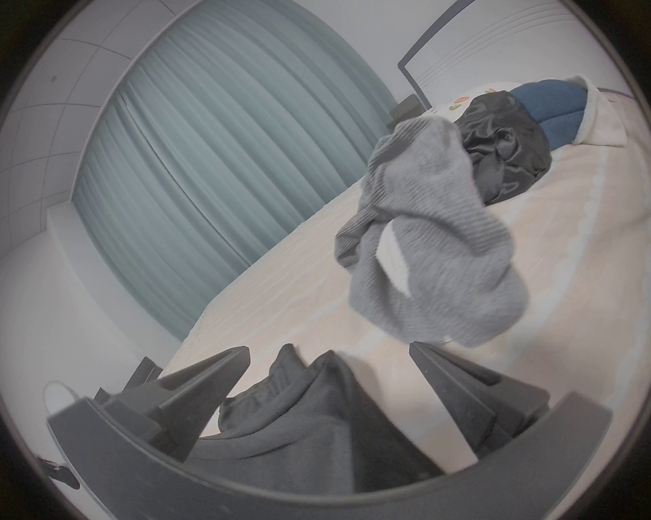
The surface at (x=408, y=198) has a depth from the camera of 109 mm.
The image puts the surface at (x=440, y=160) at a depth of 98 mm.
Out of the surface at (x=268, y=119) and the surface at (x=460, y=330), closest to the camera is the surface at (x=460, y=330).
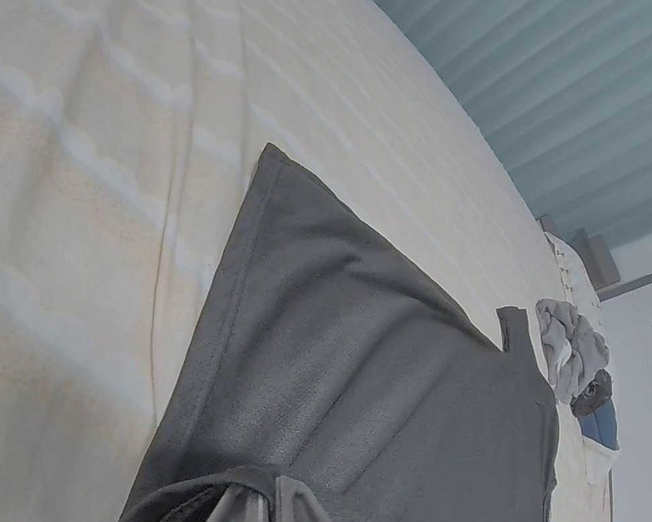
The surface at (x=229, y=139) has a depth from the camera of 217 mm.
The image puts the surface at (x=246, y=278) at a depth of 176 mm.
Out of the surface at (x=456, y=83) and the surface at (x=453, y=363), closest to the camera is the surface at (x=453, y=363).
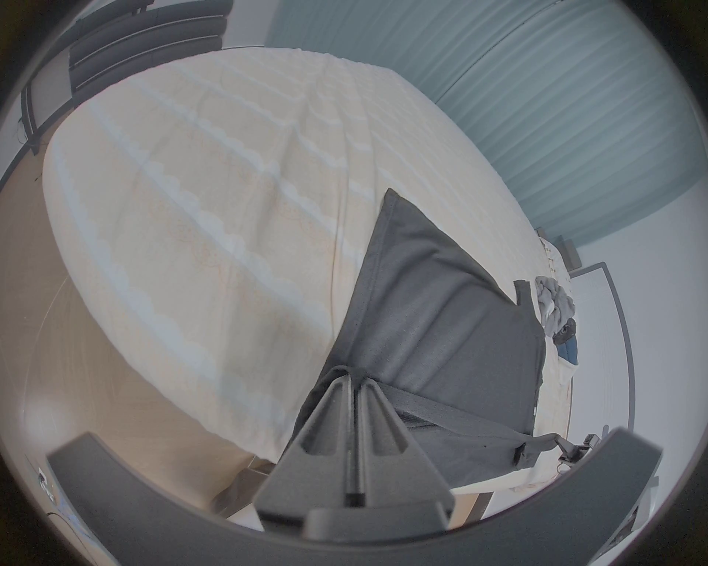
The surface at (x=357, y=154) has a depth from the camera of 228 mm.
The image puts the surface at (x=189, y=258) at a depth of 111 mm.
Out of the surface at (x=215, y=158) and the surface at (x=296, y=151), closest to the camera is the surface at (x=215, y=158).
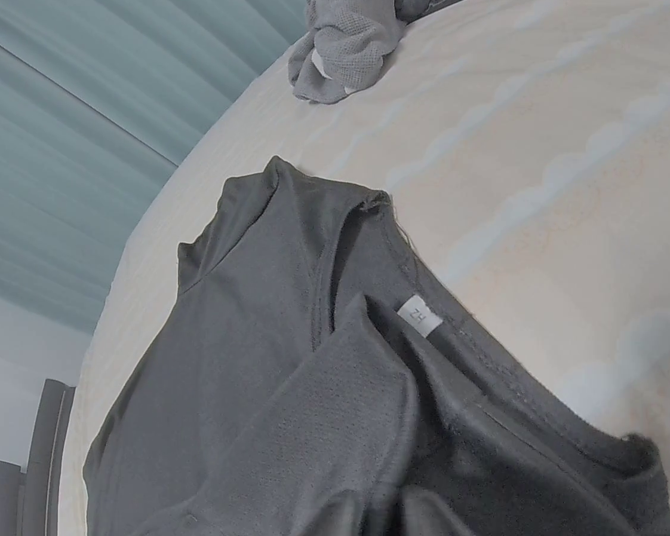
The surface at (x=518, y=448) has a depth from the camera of 82 mm.
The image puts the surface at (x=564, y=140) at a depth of 124 mm.
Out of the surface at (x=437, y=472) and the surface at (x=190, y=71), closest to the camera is the surface at (x=437, y=472).
